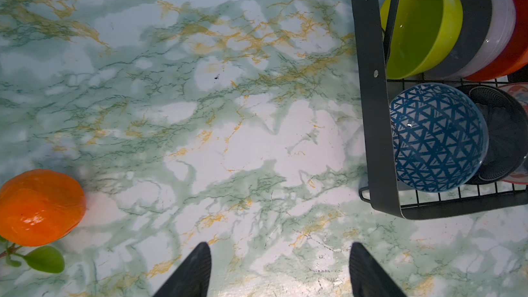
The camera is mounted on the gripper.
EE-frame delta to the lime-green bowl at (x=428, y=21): right: 18 cm, then up: 8 cm, then forward: 22 cm
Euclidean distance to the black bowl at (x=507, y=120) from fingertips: 33 cm
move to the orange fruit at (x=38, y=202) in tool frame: left: 20 cm, then down: 4 cm, then forward: 8 cm
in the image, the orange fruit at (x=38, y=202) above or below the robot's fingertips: above
